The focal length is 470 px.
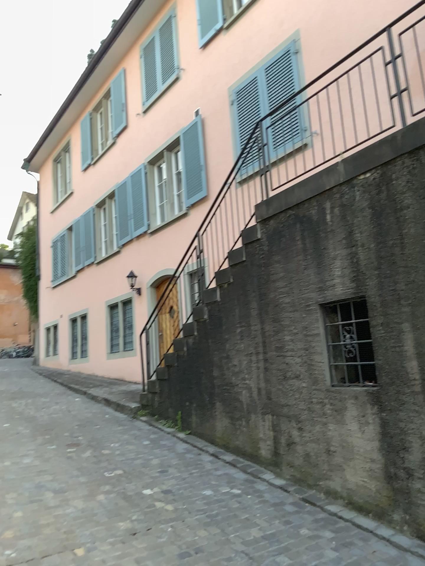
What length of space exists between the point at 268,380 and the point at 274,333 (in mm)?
484

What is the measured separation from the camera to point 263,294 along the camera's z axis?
4871 mm

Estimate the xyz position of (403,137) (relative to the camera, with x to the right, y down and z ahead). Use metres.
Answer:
(1.40, -1.07, 3.50)

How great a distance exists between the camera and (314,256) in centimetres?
428

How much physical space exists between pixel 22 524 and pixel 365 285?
315cm

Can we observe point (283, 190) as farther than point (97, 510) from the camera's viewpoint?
Yes

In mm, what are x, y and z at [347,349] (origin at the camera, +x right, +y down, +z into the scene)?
(1172, 594, 4125)

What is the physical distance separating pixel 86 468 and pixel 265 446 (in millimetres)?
1809

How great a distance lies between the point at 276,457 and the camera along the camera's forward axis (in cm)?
462

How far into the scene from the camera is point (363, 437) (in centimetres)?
375

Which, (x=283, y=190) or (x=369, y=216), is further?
(x=283, y=190)

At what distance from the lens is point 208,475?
15.0ft

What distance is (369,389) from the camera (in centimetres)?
370

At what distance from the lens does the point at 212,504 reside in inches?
153

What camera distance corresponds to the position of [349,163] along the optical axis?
13.0 ft

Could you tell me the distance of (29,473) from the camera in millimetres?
4570

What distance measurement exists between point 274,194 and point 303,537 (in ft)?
10.0

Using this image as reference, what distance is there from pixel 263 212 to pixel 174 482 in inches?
109

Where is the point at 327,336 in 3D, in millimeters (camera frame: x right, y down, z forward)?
(1034, 495, 4273)

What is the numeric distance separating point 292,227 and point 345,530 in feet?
8.50

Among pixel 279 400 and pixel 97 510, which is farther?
pixel 279 400
